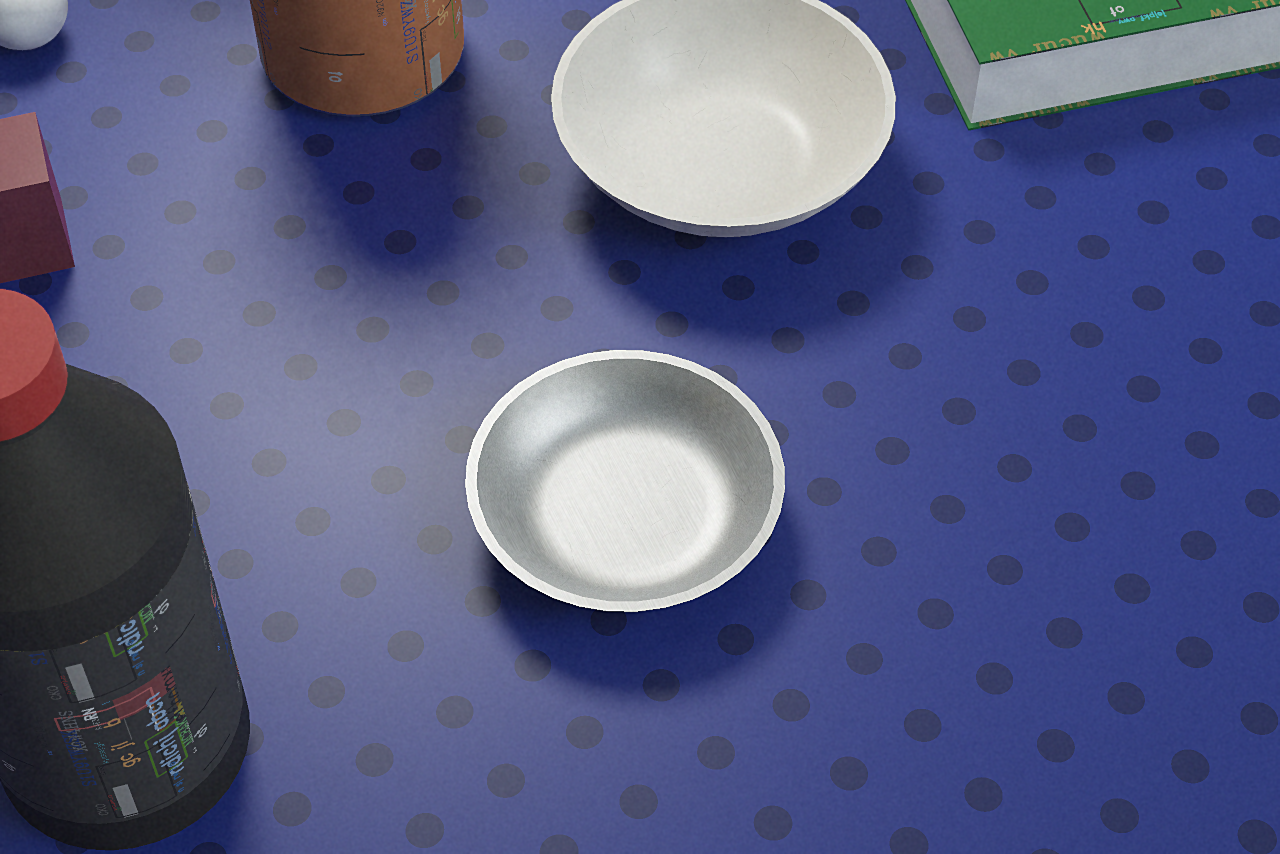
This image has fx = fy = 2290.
What distance separates the point at (135, 652) from the camera?
[a] 78.6 centimeters
[b] 51.4 centimeters
[b]
How far apart, point to point, are the point at (690, 125) and the bowl at (625, 480)?
[a] 13.7 centimeters
[b] 28.6 centimeters
[c] 59.5 centimeters
[a]
Depth to the bowl at (625, 480), please.
[a] 39.4 centimeters
[b] 64.0 centimeters
[c] 103.8 centimeters
[d] 168.4 centimeters
[b]
Determine the distance from the point at (238, 651) to the point at (135, 652).
[a] 9.9 centimeters
[b] 14.5 centimeters
[a]
I'm trying to figure out if the point at (690, 125) or the point at (777, 604) is closer to the camera. Which?
[a] the point at (777, 604)
[b] the point at (690, 125)
[a]
How far is the point at (378, 546) from me, looking through this camera?
[a] 63.1 centimeters
[b] 136.6 centimeters
[c] 295.3 centimeters
[a]
Now find how far the point at (777, 604) is from the point at (378, 546).
[a] 5.9 centimeters
[b] 11.1 centimeters
[b]
